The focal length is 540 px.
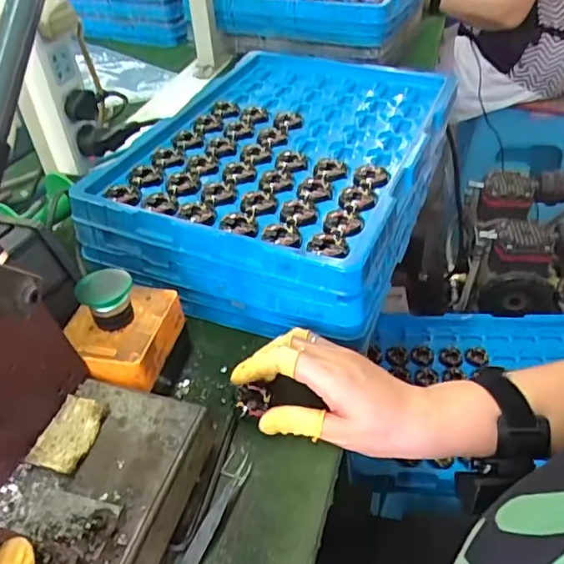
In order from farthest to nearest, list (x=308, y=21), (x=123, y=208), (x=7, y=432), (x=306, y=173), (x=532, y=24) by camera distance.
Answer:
(x=532, y=24)
(x=308, y=21)
(x=306, y=173)
(x=123, y=208)
(x=7, y=432)

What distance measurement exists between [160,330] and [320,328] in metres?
0.125

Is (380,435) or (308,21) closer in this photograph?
(380,435)

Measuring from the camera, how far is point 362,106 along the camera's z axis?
0.609 metres

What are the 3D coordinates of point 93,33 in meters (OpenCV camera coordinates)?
(-0.396, -0.520, 1.132)

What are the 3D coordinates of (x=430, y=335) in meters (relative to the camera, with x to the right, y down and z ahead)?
(0.222, 0.080, 0.806)

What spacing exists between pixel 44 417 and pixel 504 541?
27.7 centimetres

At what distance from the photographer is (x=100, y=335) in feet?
1.280

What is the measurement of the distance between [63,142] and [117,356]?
0.324 m

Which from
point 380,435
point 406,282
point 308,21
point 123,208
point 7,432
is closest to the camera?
point 7,432

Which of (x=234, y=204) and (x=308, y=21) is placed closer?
(x=234, y=204)

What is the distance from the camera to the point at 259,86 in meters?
0.672

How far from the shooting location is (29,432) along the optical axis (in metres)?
0.342

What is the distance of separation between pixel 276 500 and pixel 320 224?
0.697ft

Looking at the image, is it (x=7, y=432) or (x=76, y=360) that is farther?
(x=76, y=360)

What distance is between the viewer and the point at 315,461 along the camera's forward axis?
0.375 meters

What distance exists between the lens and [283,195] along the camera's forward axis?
18.83 inches

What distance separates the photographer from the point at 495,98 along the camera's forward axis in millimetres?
1342

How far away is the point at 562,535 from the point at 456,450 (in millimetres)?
167

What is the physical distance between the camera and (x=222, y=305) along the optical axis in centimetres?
46.4

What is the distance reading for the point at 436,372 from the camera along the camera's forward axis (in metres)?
0.759

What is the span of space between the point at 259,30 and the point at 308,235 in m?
0.634

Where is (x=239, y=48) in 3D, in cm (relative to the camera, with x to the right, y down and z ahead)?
(-7.6, -41.8, 96.9)
